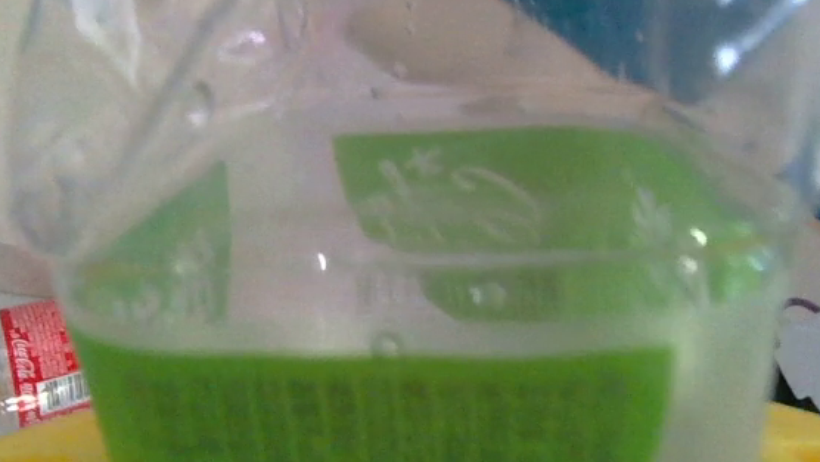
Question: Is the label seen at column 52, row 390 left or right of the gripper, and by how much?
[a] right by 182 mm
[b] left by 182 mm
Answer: b

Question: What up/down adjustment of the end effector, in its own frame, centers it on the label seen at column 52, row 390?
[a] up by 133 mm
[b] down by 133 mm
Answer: b

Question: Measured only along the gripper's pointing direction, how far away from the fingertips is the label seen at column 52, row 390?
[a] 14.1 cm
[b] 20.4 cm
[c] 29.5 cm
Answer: a

